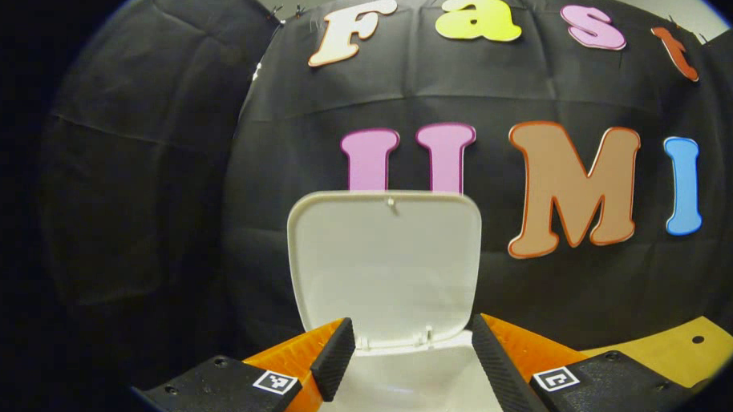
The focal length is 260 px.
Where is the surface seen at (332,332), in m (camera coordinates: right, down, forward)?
(-0.023, 0.084, 0.132)

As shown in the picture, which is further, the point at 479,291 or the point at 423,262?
the point at 479,291

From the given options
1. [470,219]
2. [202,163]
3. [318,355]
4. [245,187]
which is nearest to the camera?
[318,355]

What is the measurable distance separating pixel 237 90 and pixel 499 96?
2.565 feet

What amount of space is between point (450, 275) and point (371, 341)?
121 mm

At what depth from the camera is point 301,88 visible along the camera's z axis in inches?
25.94

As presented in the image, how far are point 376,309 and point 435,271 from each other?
7.6cm

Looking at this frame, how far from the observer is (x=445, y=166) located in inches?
18.95

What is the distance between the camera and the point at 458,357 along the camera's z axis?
24.2 cm

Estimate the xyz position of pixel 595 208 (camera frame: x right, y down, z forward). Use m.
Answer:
(0.448, 0.009, 0.352)

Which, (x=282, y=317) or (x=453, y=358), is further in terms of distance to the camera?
(x=282, y=317)

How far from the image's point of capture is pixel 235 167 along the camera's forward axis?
0.730 m

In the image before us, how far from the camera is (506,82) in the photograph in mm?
427

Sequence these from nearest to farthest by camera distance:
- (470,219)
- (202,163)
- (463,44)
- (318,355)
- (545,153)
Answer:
1. (318,355)
2. (470,219)
3. (545,153)
4. (463,44)
5. (202,163)

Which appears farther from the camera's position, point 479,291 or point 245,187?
point 245,187

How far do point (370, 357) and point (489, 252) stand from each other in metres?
0.341

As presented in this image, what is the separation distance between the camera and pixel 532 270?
0.422 m

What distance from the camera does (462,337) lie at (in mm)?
247

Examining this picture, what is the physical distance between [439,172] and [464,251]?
28.7 centimetres

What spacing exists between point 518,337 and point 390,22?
2.724 feet

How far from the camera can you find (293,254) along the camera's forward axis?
0.730 feet

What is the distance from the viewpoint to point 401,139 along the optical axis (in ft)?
1.715

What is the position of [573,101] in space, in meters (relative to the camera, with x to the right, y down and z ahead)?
(0.423, -0.255, 0.358)
